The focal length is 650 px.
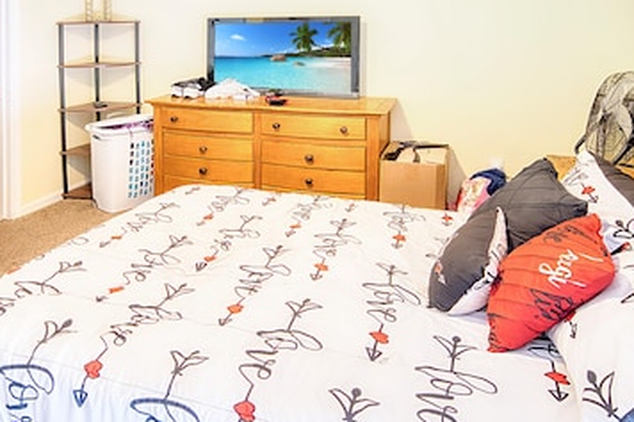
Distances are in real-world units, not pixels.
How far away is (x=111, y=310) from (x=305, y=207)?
1.26 meters

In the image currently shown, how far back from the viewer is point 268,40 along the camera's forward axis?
4737 millimetres

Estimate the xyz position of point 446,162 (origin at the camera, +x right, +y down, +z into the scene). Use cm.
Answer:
(79, -30, 416)

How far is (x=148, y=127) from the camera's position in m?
4.84

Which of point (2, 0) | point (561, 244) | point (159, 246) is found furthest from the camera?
point (2, 0)

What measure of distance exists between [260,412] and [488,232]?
94 centimetres

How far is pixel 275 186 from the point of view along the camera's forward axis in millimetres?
4437

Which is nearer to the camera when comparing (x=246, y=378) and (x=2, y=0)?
(x=246, y=378)

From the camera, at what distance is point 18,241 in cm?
402

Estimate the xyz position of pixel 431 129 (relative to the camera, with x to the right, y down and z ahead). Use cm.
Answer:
(79, -57, 466)

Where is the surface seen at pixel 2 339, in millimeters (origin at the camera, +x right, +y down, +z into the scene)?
(-776, 317, 1521)

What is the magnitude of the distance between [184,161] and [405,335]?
320 centimetres

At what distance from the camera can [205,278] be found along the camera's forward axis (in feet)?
6.49

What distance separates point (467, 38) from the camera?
4.48 metres

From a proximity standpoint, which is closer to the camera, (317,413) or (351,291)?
(317,413)

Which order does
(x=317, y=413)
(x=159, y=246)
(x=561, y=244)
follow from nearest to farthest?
(x=317, y=413) → (x=561, y=244) → (x=159, y=246)

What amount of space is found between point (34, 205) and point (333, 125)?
7.73 ft

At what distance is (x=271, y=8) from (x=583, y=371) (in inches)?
156

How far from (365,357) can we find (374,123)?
2736mm

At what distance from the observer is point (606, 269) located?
160 cm

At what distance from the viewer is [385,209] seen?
2.81 m

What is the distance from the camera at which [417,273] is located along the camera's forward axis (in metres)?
2.13
